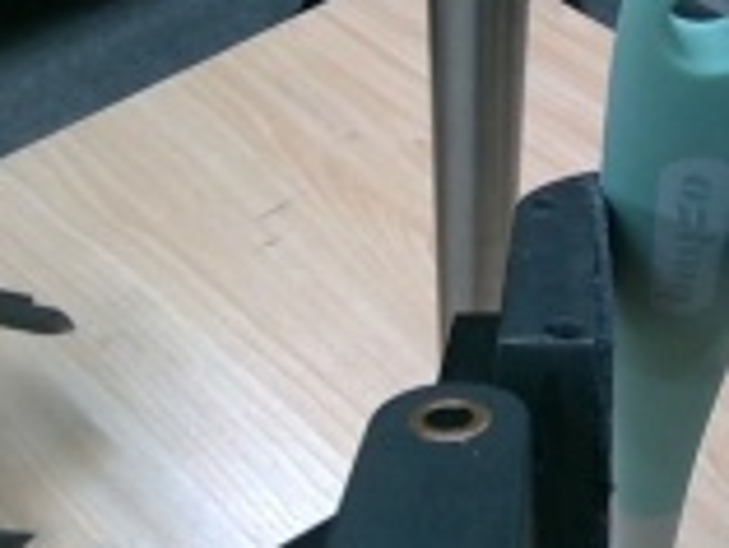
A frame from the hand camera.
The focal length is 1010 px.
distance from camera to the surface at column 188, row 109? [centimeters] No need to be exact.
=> Maybe 68cm.
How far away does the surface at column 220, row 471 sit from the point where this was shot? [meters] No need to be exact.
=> Maybe 0.51m.
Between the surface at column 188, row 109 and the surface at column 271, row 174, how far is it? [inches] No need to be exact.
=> The distance is about 3in.
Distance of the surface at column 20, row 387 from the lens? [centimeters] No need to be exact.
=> 55cm, roughly.
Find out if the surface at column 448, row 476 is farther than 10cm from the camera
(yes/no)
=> No.
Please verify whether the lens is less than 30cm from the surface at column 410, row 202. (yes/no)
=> No.
